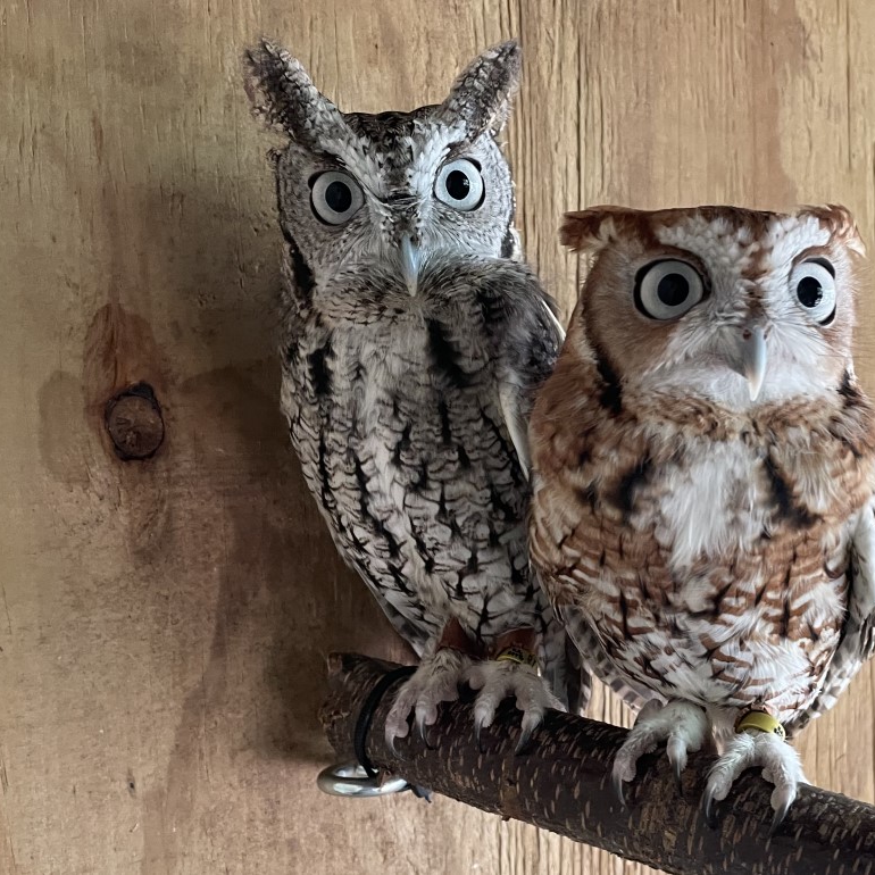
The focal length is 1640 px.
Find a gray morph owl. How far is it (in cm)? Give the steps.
Location: (417, 371)
Edge pixels: (298, 60), (484, 724)
Size in the image = √((484 - 298)² + (724 - 60)²) = 690 px
Actual size ≈ 18.9 cm
Depth = focal length × actual size / size in the image = 1640 × 18.9 / 690 = 44.9 cm
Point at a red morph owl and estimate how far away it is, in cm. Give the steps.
Location: (716, 480)
Edge pixels: (702, 207), (721, 799)
Size in the image = √((721 - 702)² + (799 - 207)²) = 592 px
Actual size ≈ 15.1 cm
Depth = focal length × actual size / size in the image = 1640 × 15.1 / 592 = 41.8 cm
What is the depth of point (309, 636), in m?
0.50
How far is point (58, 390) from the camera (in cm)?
45.5
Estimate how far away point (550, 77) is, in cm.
53.3
